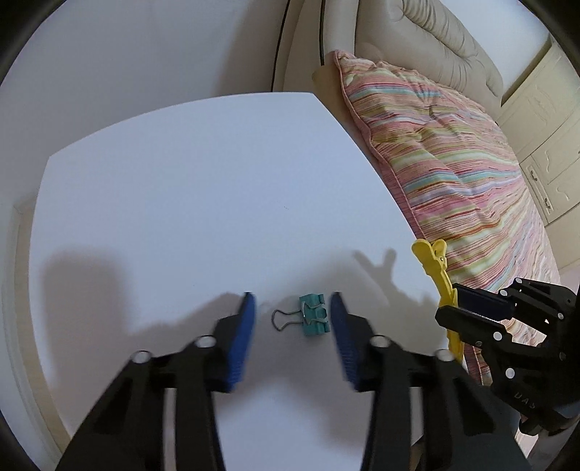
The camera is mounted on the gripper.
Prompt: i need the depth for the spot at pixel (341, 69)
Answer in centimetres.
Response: 37.5 cm

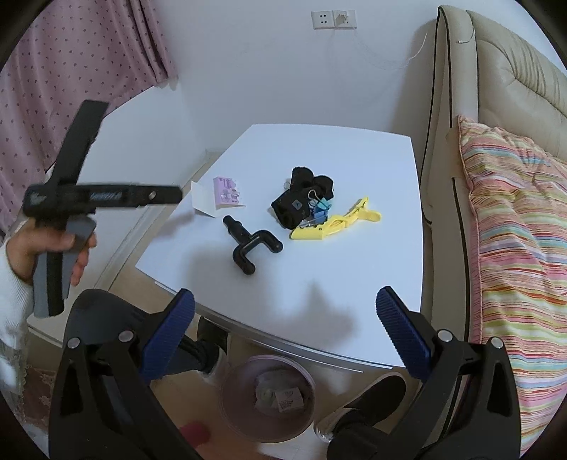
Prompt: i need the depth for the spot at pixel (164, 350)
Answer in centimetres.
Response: 6.9 cm

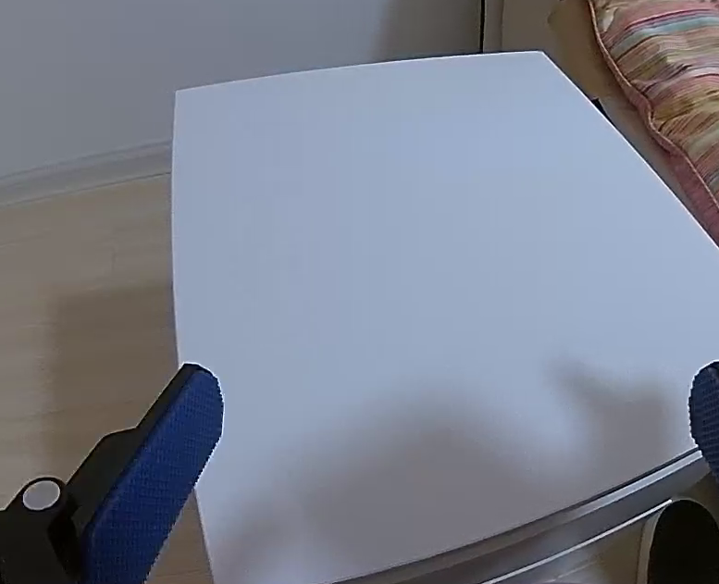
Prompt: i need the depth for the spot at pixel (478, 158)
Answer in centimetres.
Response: 38.8 cm

